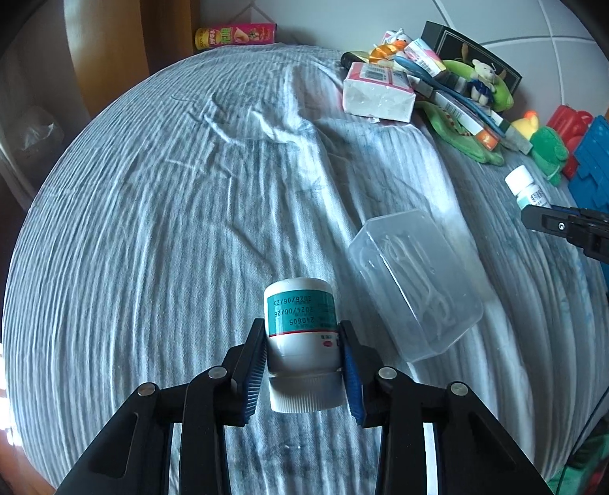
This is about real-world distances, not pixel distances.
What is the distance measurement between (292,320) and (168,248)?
0.349 feet

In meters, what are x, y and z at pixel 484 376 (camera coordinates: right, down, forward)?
(0.129, 0.089, 0.120)

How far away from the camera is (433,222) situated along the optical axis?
18.6cm

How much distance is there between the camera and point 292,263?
0.153 meters

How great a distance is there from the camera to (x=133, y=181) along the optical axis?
0.580 feet

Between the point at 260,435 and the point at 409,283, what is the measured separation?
0.131 meters

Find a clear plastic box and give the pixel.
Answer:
(414, 281)

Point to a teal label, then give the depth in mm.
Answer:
[300,321], 96 mm

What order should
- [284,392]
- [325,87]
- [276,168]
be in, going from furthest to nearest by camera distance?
1. [325,87]
2. [276,168]
3. [284,392]

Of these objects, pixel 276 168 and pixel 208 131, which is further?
pixel 208 131

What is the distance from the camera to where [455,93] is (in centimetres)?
31.3

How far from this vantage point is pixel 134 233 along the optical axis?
15.1 centimetres

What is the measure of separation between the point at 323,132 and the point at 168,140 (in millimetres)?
162

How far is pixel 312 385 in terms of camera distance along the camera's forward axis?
85 mm

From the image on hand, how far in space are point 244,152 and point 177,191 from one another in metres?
0.069

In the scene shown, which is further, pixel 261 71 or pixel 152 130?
pixel 261 71

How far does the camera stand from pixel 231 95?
0.270 meters

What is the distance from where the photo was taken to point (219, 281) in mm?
141

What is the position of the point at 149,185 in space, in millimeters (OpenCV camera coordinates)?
(-134, -56, 175)
